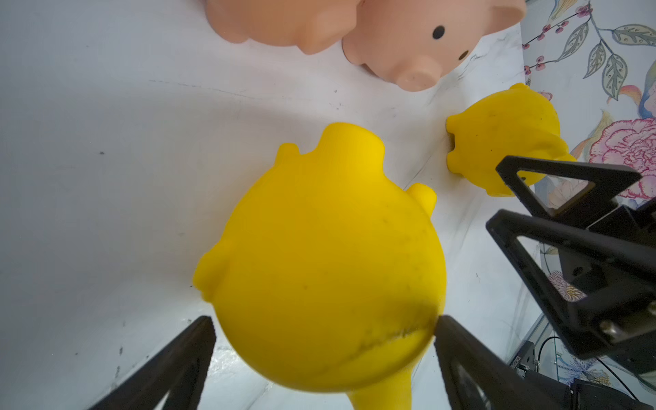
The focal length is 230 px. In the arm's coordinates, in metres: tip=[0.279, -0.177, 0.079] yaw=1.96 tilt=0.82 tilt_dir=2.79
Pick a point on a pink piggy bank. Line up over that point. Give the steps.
Pink piggy bank: pixel (311, 24)
Going straight down, the gripper lands at: (263, 291)
Error right in the picture ~ -0.001 m
Error up in the picture ~ 0.134 m
Picture right, in the arm's axes = (cos(yaw), sin(yaw)) = (cos(1.96), sin(1.96)) = (-0.379, 0.925)
Picture up, in the arm's axes = (-sin(yaw), cos(yaw)) = (-0.925, -0.379)
Move = error right * picture right + error up * picture up = -0.001 * (-0.379, 0.925) + 0.134 * (-0.925, -0.379) = (-0.124, -0.052) m
Target = tip + move = (0.279, -0.177) + (-0.124, -0.052) = (0.155, -0.229) m
Length of the move = sqrt((-0.124)**2 + (-0.052)**2) = 0.134 m
Lined up already (within 0.02 m)? 0.134 >= 0.02, so no
